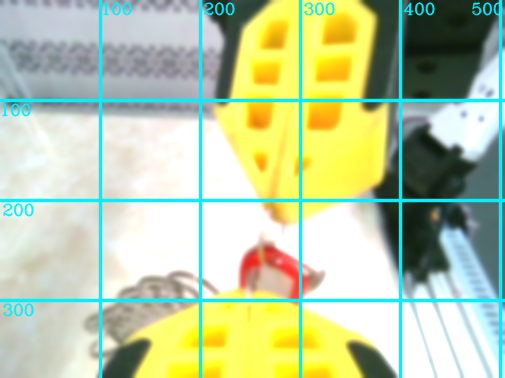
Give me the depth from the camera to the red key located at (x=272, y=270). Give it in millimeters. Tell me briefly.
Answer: Approximately 102 mm.
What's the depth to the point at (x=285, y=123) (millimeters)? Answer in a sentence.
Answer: It's roughly 88 mm from the lens.
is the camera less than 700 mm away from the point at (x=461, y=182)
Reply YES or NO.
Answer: YES
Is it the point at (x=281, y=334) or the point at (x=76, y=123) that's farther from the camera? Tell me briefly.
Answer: Farther: the point at (x=76, y=123)
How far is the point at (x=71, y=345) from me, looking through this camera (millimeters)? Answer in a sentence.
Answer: It's 346 mm away.
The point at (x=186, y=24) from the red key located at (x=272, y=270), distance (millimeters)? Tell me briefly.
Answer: Somewhere around 611 mm.
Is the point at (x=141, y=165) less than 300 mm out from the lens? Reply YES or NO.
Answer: NO
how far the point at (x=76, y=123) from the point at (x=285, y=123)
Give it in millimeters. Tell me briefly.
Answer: About 649 mm apart.
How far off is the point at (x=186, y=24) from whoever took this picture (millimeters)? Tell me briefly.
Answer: 594 mm, roughly.
